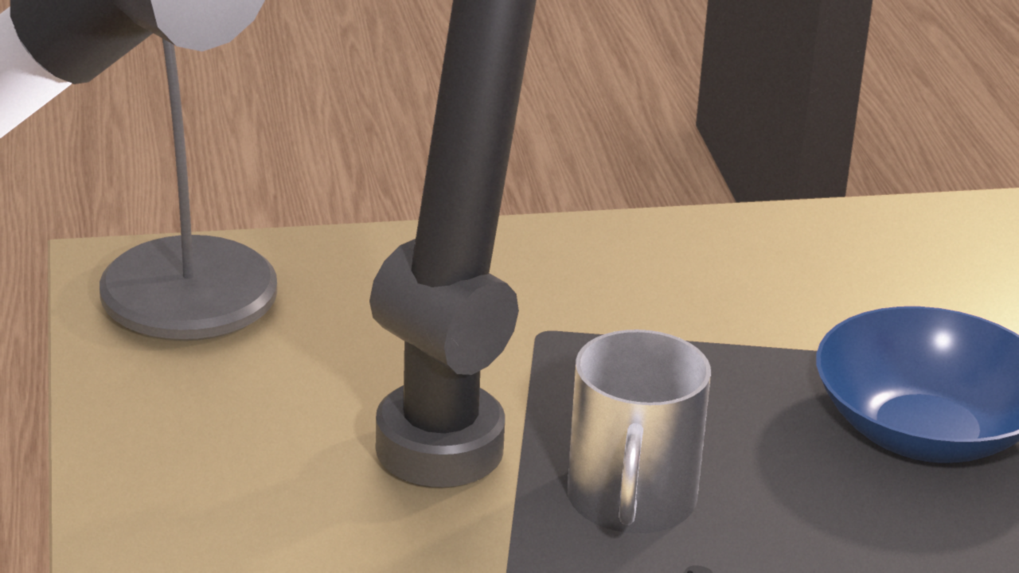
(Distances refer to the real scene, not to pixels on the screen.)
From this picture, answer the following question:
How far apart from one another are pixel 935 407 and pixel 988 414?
0.124 ft

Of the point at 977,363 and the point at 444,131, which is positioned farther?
the point at 977,363

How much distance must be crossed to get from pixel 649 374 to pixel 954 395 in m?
0.253

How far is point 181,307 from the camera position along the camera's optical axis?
1642mm

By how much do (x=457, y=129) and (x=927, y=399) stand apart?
0.435 m

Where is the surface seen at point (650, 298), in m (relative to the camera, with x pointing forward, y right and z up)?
(1.714, 0.109, -0.010)

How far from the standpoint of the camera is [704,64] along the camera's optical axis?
341.1 centimetres

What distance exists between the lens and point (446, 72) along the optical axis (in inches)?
54.65

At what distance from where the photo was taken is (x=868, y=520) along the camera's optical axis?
4.878 feet

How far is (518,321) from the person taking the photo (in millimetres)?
1679

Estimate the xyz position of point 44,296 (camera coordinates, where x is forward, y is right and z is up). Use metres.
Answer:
(2.994, -0.627, -0.013)

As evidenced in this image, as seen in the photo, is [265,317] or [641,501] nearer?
[641,501]

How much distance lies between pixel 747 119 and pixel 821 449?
168.6 centimetres

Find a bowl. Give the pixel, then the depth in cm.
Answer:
[925, 381], 161.8 cm

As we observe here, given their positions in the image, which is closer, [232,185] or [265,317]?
[265,317]

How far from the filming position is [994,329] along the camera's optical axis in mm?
1610

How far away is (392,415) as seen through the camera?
4.946ft

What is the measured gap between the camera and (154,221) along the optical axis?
3.174 metres
